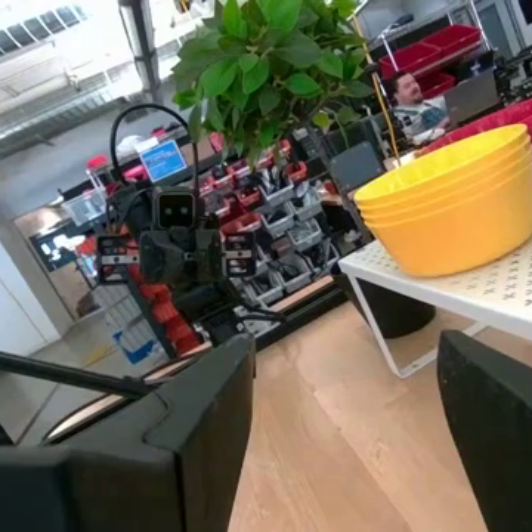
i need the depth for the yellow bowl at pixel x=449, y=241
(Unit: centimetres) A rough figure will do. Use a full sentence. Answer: In this image, the depth of the yellow bowl at pixel x=449, y=241 is roughly 28 centimeters.
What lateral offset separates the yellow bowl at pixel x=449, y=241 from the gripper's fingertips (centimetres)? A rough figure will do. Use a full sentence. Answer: The TCP must translate sideways to align with the yellow bowl at pixel x=449, y=241, by 8 centimeters to the right.
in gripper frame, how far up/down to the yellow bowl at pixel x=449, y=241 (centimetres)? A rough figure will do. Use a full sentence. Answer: For the arm to point straight at the yellow bowl at pixel x=449, y=241, its up/down shift in gripper coordinates is 3 centimeters down.
